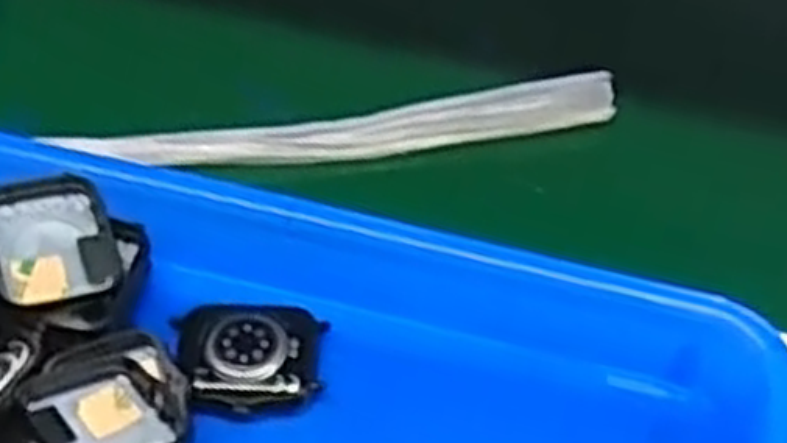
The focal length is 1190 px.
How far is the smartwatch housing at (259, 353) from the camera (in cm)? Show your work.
Endpoints: (173, 325), (328, 326)
Actual span ≈ 4.8 cm
Span in the image = √((328 − 173)² + (326 − 325)²) = 155 px
Distance = focal length × actual span ÷ span in the image = 1190 × 4.8 ÷ 155 = 36.9 cm
